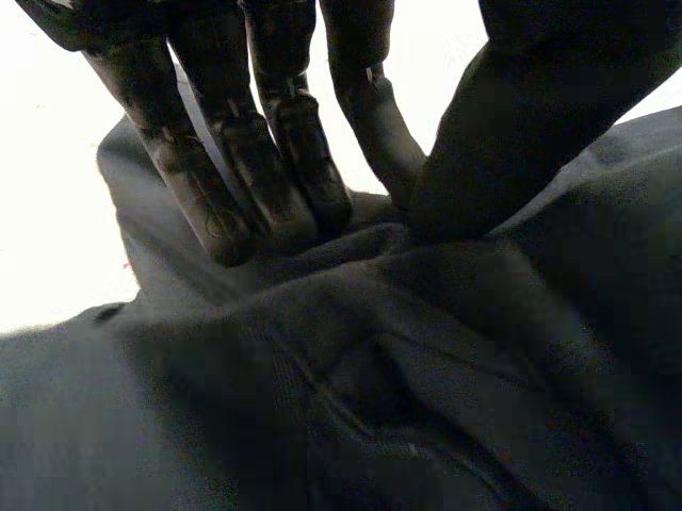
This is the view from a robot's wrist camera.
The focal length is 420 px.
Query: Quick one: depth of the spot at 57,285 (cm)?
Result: The depth is 39.1 centimeters.
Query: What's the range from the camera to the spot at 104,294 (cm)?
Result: The depth is 41.0 centimeters.
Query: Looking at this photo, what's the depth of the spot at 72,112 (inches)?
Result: 15.8 inches.
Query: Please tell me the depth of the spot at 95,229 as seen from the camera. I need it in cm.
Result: The camera is 40.7 centimeters from the spot at 95,229.
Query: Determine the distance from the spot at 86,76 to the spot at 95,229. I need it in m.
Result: They're about 0.151 meters apart.
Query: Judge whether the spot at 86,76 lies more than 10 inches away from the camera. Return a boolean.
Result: True
